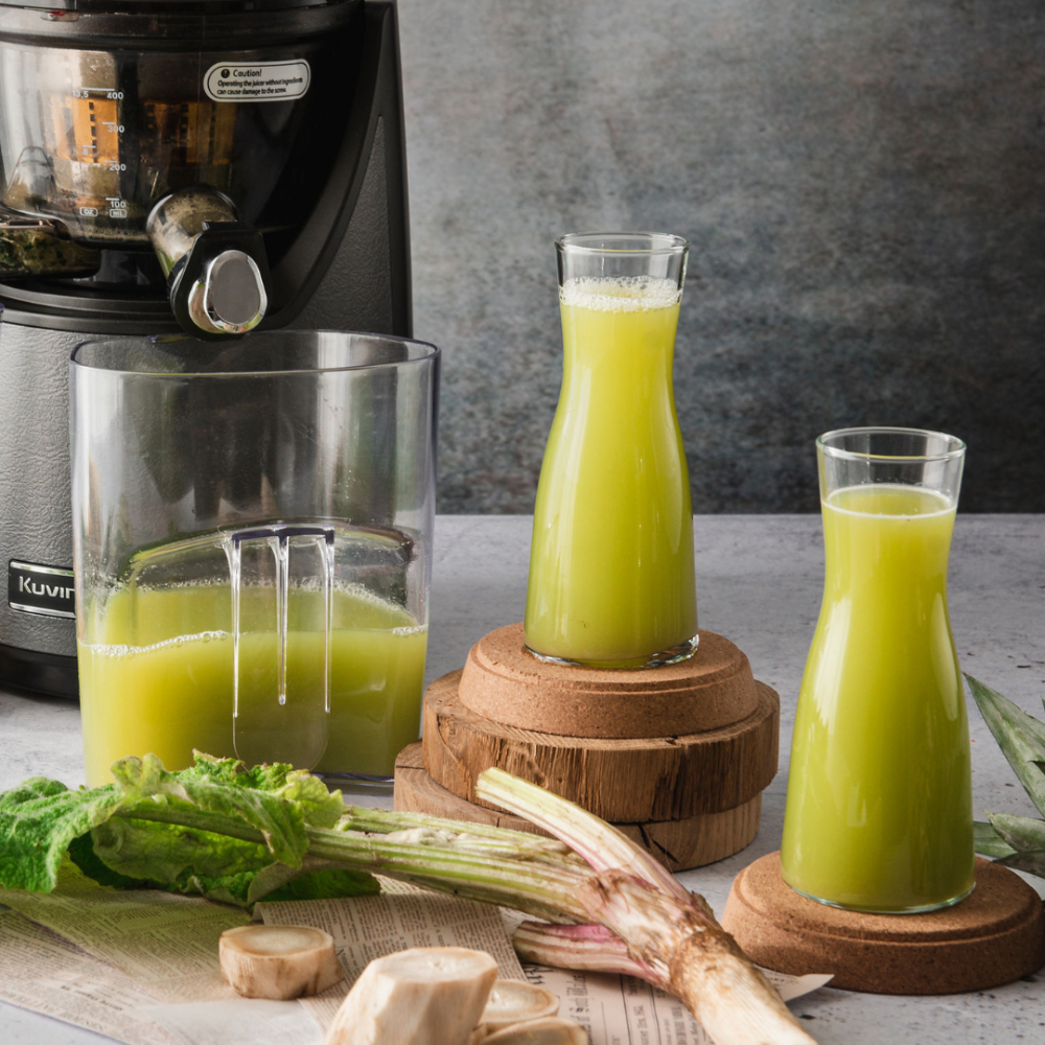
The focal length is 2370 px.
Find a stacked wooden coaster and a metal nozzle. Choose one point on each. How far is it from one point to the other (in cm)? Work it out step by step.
Stacked wooden coaster: pixel (605, 743), depth ≈ 81.6 cm
Metal nozzle: pixel (209, 262), depth ≈ 87.4 cm
Difference in the image plane ≈ 22.5 cm
Depth difference = 87.4 − 81.6 = 5.8 cm
Distance = √(difference in the image plane² + depth difference²) = √(22.5² + 5.8²) = 23.2 cm
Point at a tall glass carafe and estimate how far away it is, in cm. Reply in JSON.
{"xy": [881, 688], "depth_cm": 74.5}
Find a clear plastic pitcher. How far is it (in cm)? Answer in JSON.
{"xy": [253, 548], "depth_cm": 87.3}
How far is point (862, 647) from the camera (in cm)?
74.7
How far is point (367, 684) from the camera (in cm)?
89.3
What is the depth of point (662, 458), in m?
0.836
